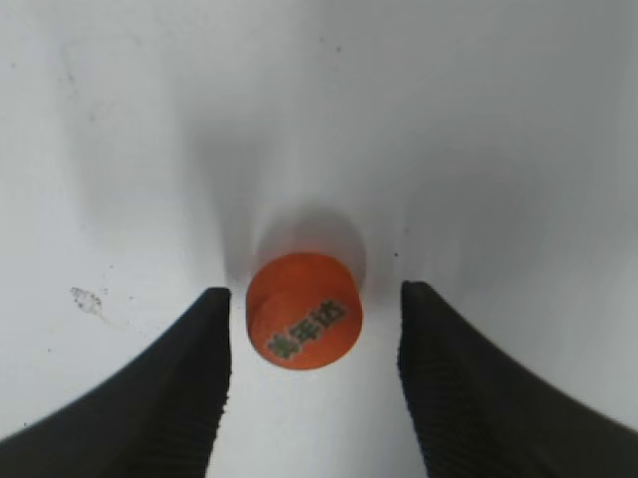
* **estimated 3D distance, the cap near (304, 323) to pixel (592, 147) (centimeters):** 7.7
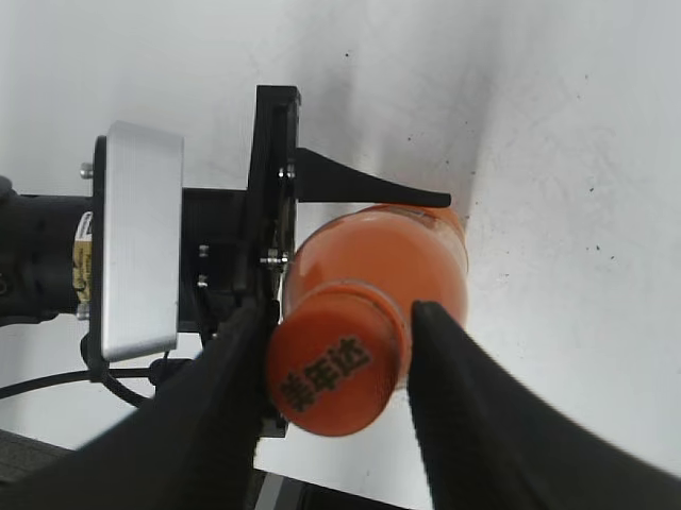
* **estimated 3D distance, pixel (595, 327) to pixel (187, 131) (centimeters):** 30.5
